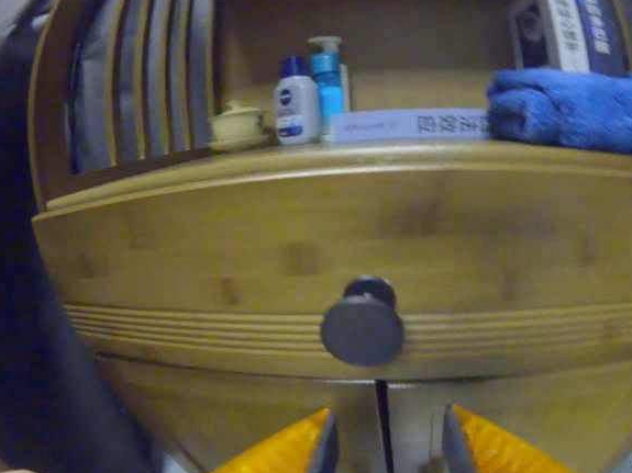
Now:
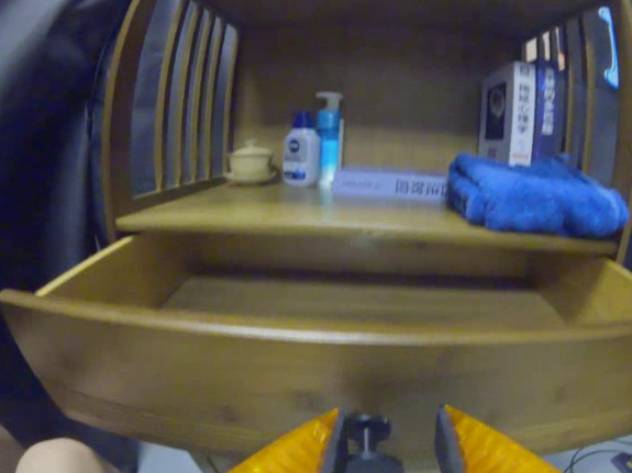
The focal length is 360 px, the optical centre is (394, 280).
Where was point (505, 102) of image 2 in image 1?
[541, 22]
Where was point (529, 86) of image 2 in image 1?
[566, 0]
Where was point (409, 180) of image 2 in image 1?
[435, 115]
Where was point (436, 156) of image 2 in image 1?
[467, 93]
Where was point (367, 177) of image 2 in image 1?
[379, 115]
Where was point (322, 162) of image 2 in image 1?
[324, 114]
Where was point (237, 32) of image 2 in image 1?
out of view
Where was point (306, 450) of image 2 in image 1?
on the gripper
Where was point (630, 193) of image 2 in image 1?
out of view
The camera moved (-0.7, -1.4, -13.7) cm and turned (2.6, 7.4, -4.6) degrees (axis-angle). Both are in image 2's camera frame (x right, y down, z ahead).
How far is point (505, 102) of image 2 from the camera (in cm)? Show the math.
In image 1: (541, 22)
Lens distortion: too large to triangulate
Estimated depth ≈ 45.7 cm
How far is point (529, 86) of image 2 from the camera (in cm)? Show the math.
In image 1: (566, 0)
Lens distortion: too large to triangulate
Estimated depth ≈ 41.4 cm
